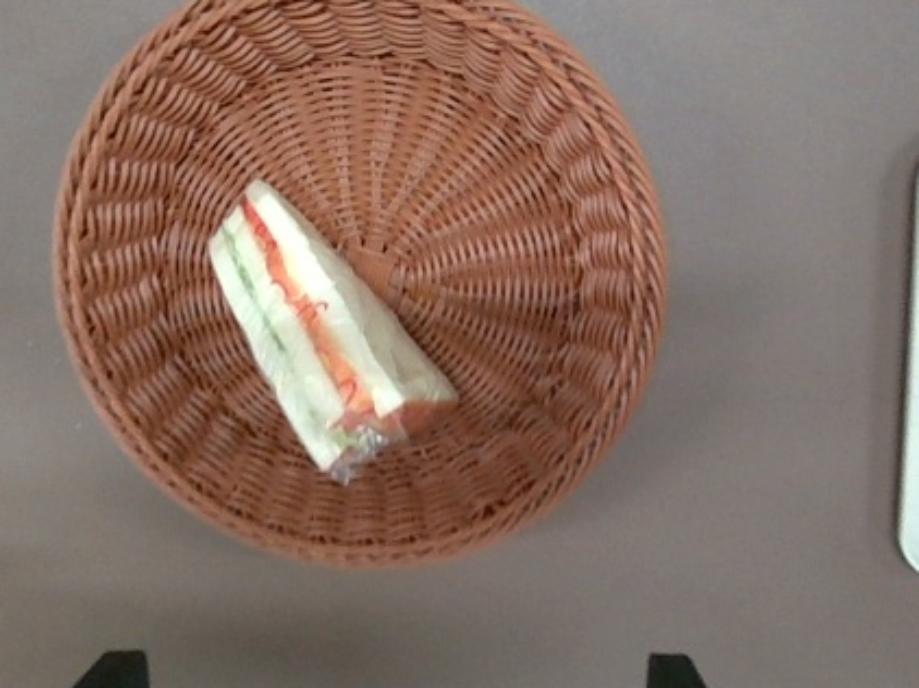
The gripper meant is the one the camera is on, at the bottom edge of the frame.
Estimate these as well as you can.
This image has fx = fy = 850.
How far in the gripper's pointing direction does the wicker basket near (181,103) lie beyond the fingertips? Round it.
11 in

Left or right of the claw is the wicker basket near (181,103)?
left

